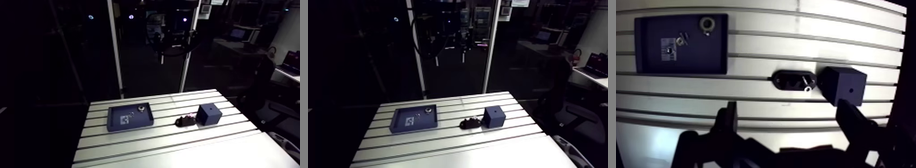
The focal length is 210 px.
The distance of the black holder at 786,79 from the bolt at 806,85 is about 1.9 inches.
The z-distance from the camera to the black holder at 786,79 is 18.0 inches.
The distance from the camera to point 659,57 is 16.4 inches.
